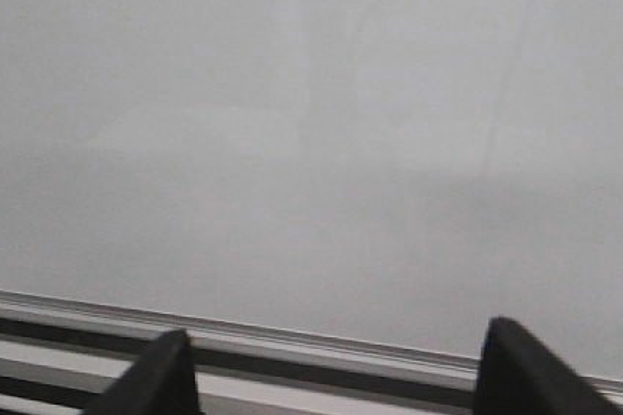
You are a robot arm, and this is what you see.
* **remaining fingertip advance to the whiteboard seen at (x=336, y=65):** 20.6 centimeters.
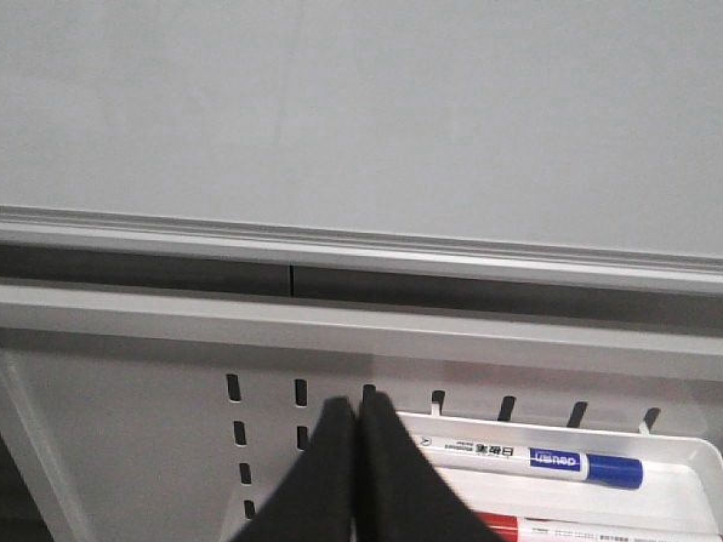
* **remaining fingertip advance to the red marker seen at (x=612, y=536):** 13.7 centimeters.
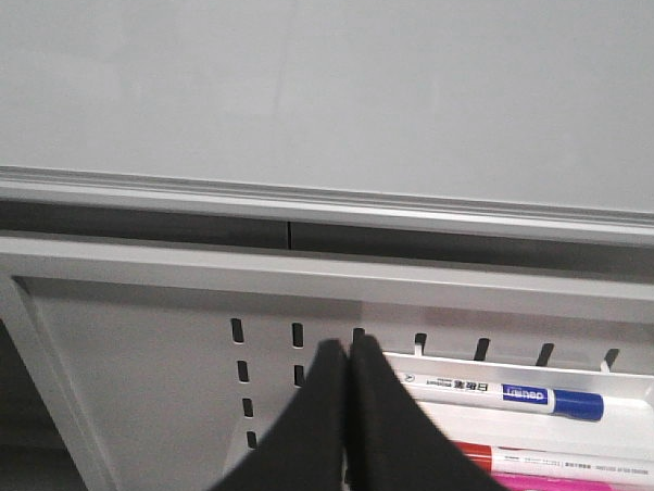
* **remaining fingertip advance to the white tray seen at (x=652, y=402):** 17.9 centimeters.
